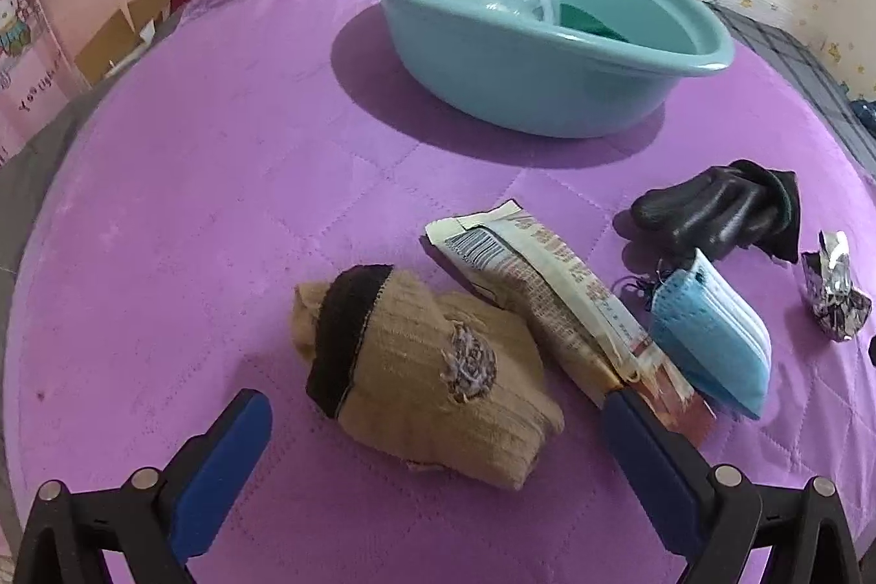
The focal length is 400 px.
Prompt: If pixels are streamed from the bottom row upward, does the black glove at x=719, y=212 arrive after the tan knitted sock at x=435, y=374? Format: JSON
Response: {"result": "yes"}

Prompt: To separate the blue face mask at x=713, y=335 from the snack wrapper at x=558, y=296 by inserting the gripper between them, on which side of the snack wrapper at x=558, y=296 does it enter in the image, right or left? Format: JSON
Response: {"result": "right"}

Prompt: From the camera's view, which side of the blue face mask at x=713, y=335 should you push, left or right, to slide it toward the tan knitted sock at x=435, y=374? Format: JSON
Response: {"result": "right"}

Prompt: Which piece, left or right, would the tan knitted sock at x=435, y=374 land in if the picture were sliced top to bottom at a point between the tan knitted sock at x=435, y=374 and the black glove at x=719, y=212? Format: JSON
Response: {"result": "left"}

Prompt: With pixel columns counted from the left edge, is the centre column minus the purple table cover at x=182, y=193's column negative or positive? Format: JSON
Response: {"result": "positive"}

